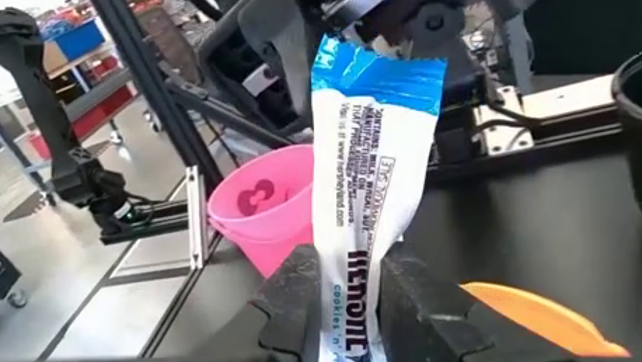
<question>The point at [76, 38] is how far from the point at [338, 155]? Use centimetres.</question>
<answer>Roughly 401.7cm.</answer>
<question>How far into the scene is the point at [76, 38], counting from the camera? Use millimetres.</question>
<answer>Roughly 3462mm.</answer>
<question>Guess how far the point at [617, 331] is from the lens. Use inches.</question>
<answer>Roughly 13.4in.</answer>
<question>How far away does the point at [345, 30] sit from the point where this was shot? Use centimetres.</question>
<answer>Roughly 19.2cm.</answer>
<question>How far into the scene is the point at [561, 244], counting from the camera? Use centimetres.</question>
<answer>Roughly 43.2cm.</answer>
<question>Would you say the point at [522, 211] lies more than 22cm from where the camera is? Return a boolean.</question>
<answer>True</answer>
